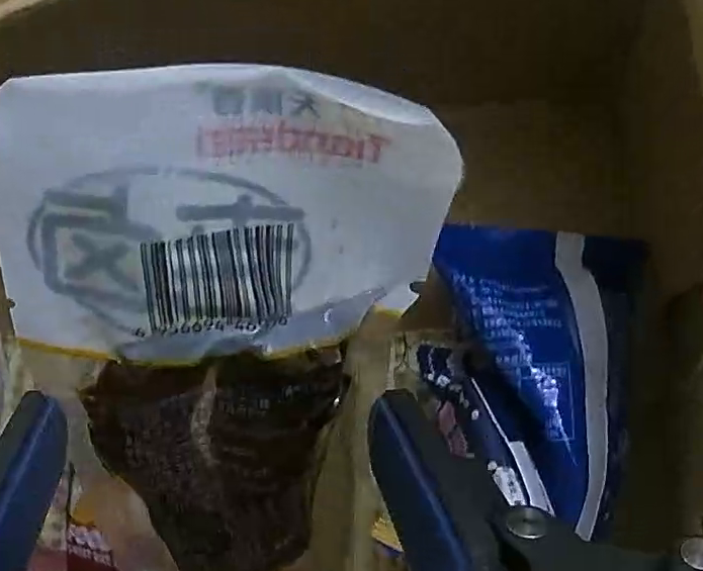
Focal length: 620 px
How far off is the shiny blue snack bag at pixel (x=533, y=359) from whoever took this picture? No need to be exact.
About 0.16 meters from the camera.
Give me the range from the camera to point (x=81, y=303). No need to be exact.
About 0.10 meters.
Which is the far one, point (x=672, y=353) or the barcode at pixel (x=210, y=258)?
Point (x=672, y=353) is more distant.
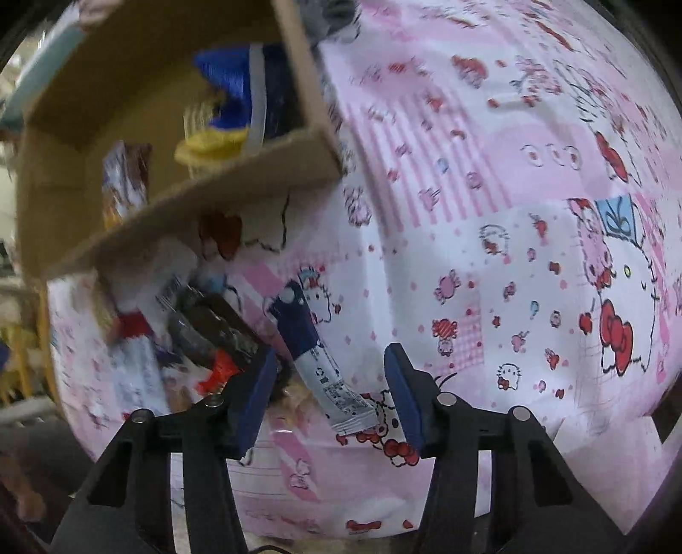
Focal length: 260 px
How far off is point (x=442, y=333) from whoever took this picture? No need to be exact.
About 0.13 meters from the camera.
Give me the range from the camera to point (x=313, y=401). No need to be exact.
About 0.14 meters.
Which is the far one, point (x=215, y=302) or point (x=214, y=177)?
Point (x=215, y=302) is more distant.
